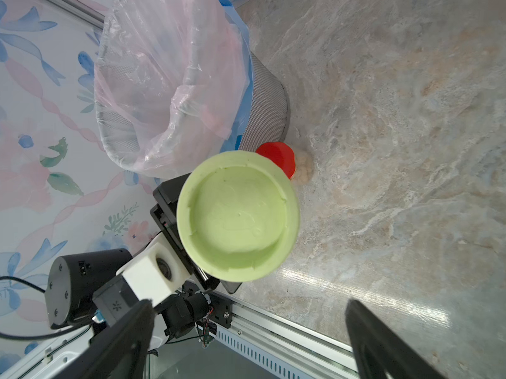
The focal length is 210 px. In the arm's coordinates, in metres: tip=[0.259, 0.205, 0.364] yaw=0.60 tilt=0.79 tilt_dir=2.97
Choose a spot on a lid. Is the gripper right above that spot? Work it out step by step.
Lid: pixel (237, 222)
Spot straight below the gripper: (367, 230)
Offset right in the image ≈ -0.033 m
Offset up in the image ≈ 0.033 m
Image right, in the arm's axes = (cos(yaw), sin(yaw)) = (cos(0.60), sin(0.60)) = (0.825, 0.565)
Image up, in the arm's axes = (-sin(yaw), cos(yaw)) = (-0.565, 0.825)
Move = offset right × image right + offset up × image up = -0.033 × (0.825, 0.565) + 0.033 × (-0.565, 0.825) = (-0.046, 0.009) m
Goal = tip + move = (0.259, 0.205) + (-0.046, 0.009) = (0.213, 0.214) m
Length of the move = √((-0.046)² + 0.009²) = 0.047 m
Lined up (within 0.02 m)? 0.047 ≥ 0.02, so no
